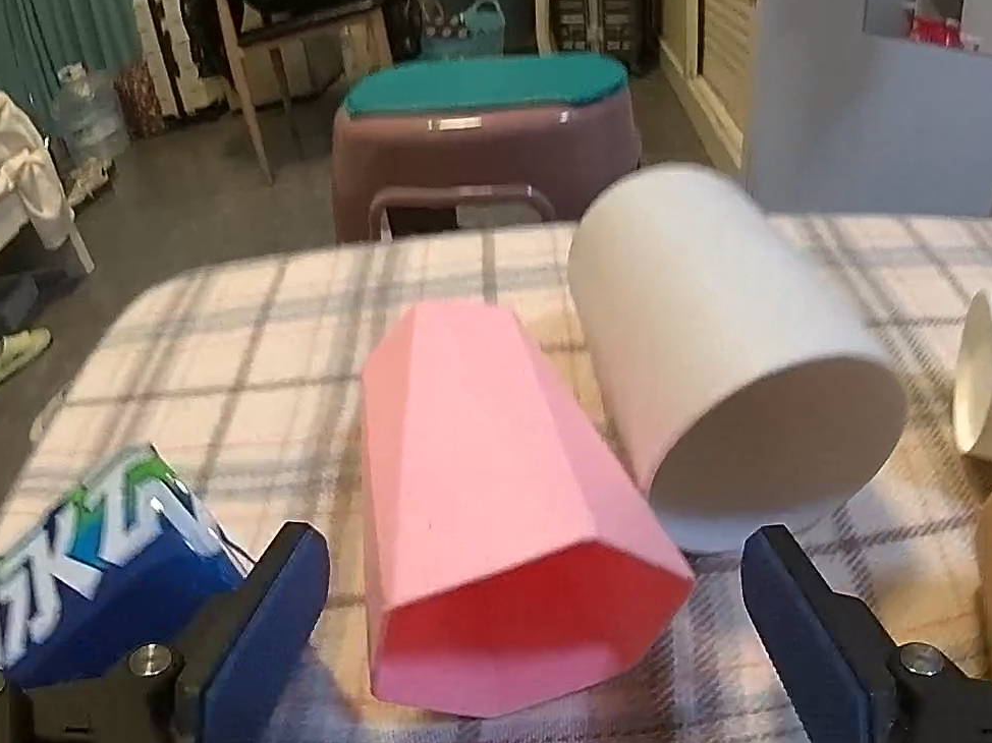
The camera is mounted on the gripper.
Do you think the pink faceted cup at x=496, y=514 is too wide for the gripper fingers if they open to 2.4cm?
A) Yes B) No
Answer:
A
Someone wants to drag the pink faceted cup at x=496, y=514 to the blue-labelled bottle. Do they drag it right or left in the picture?
A) left B) right
Answer:
A
If you start at the blue-labelled bottle and move toward the teal cushion at x=490, y=86 in the picture, do you go down or up?
A) up B) down
Answer:
A
which direction in depth does the plain white cup at x=719, y=370 travel to get to the teal cushion at x=490, y=86: farther from the camera or closer to it?
A) closer B) farther
Answer:
B
To reach where the pink faceted cup at x=496, y=514 sits, must the teal cushion at x=490, y=86 move closer to the camera or farther from the camera?
A) farther B) closer
Answer:
B
The teal cushion at x=490, y=86 doesn't move. Which way, right or left, does the blue-labelled bottle need to travel in the image to reach it?
A) right B) left
Answer:
A
If the blue-labelled bottle stays put, which way does the plain white cup at x=719, y=370 go to reach it, right or left?
A) left B) right
Answer:
A
